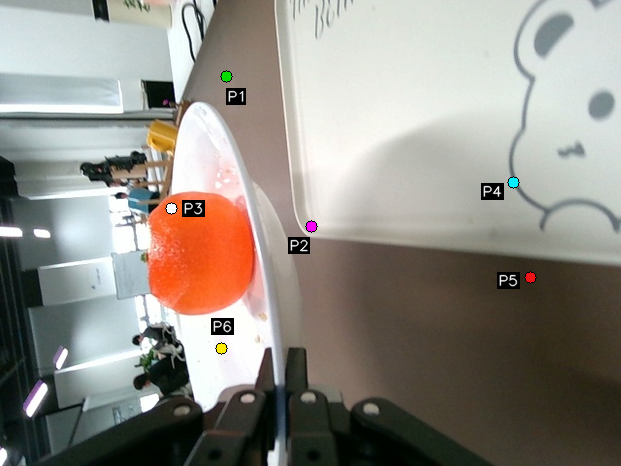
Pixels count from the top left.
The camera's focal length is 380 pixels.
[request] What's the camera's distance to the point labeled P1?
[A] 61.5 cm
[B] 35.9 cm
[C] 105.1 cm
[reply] [A] 61.5 cm
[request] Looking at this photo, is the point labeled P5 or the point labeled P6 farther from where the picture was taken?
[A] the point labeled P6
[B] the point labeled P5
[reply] [A] the point labeled P6
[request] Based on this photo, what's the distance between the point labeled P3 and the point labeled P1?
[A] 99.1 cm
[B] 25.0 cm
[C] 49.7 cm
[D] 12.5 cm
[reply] [C] 49.7 cm
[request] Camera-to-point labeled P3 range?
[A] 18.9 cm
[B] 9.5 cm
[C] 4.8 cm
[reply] [A] 18.9 cm
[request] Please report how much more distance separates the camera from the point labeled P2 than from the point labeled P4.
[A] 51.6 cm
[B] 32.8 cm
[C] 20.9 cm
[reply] [C] 20.9 cm
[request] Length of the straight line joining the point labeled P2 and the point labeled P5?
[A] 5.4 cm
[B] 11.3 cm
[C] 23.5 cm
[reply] [C] 23.5 cm
